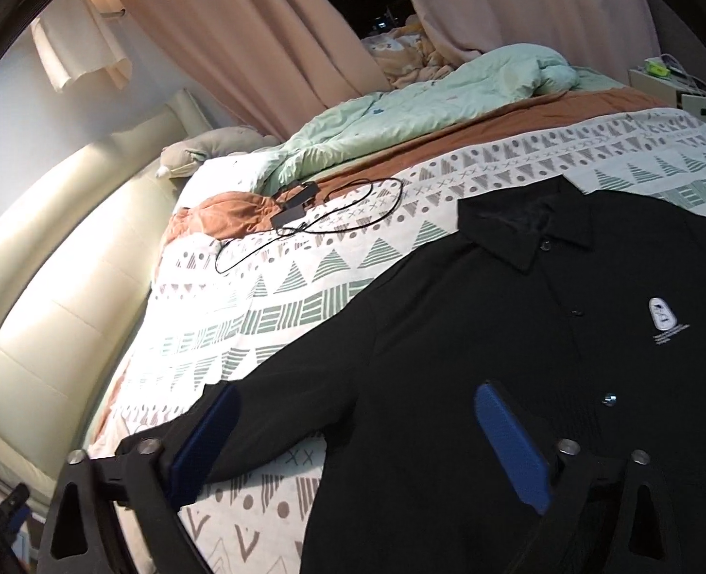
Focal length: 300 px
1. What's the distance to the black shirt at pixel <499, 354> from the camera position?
Depth: 8.8 inches.
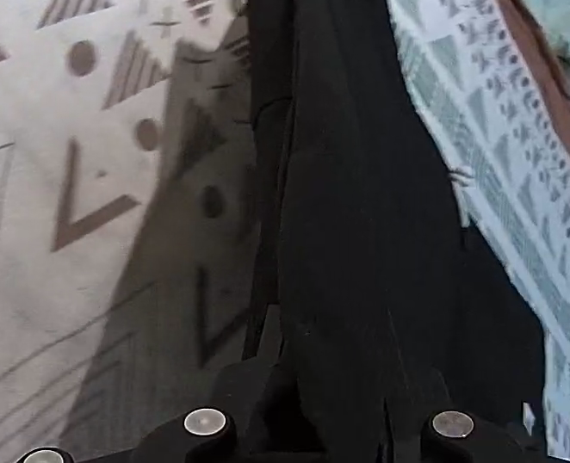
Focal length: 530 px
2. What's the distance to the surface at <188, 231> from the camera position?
Depth: 9.1 inches.
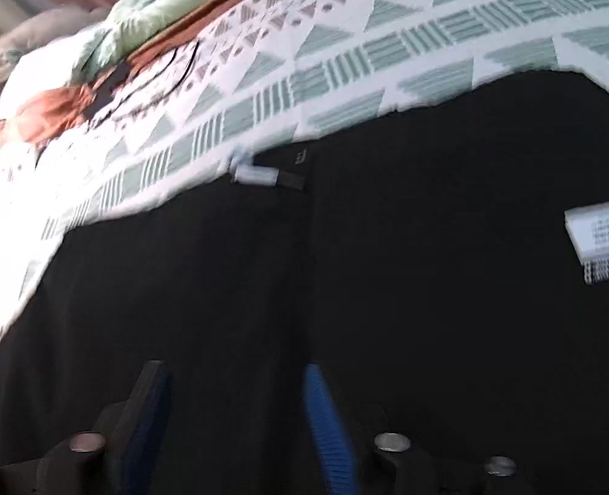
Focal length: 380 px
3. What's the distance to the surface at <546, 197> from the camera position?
Depth: 6.0 inches.
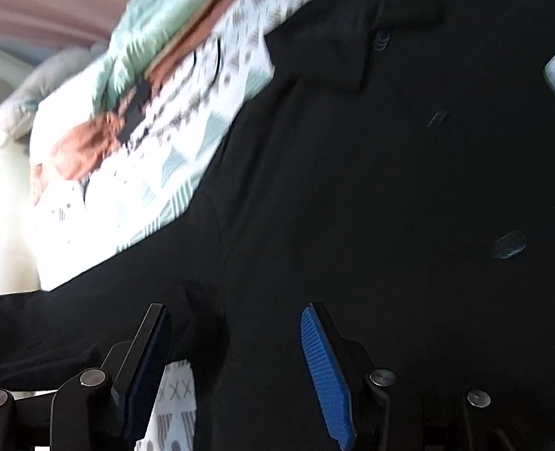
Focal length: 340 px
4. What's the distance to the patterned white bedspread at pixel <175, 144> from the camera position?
Depth: 18.2 inches.
